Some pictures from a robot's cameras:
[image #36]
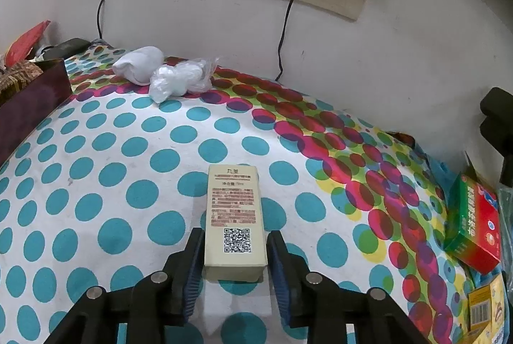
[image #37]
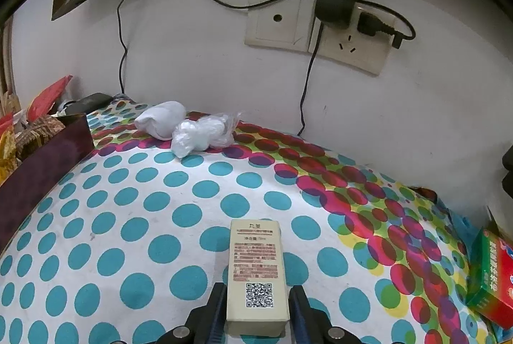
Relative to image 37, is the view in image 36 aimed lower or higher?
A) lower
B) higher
A) lower

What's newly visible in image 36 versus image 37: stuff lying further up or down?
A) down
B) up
A) down

